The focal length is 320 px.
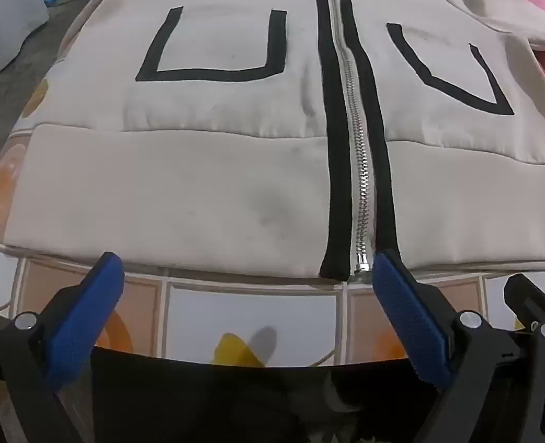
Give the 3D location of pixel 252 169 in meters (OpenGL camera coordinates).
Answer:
(-0.012, 0.031, -0.190)

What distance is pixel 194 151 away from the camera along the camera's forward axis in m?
0.195

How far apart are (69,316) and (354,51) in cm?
27.7

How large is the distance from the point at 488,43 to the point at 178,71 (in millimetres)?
369

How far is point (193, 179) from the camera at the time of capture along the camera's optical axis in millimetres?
186

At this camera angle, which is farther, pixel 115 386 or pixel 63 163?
pixel 63 163

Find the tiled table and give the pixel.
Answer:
[252,324]

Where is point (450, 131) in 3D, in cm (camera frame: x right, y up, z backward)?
(13.7, 6.3, -21.2)

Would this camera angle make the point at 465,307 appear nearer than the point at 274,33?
Yes

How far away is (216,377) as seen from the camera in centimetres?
15.8

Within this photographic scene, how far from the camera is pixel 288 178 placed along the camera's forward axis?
188mm

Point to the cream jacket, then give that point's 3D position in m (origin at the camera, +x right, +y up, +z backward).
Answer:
[247,128], at (-0.016, 0.061, -0.203)

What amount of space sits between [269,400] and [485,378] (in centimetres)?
12.8

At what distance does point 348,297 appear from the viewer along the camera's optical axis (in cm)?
17.6

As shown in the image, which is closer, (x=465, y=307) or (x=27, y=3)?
(x=465, y=307)

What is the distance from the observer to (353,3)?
29.7cm

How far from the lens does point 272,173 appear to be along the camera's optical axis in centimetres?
18.9

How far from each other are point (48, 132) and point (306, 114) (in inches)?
7.32

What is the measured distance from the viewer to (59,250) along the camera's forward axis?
161 millimetres
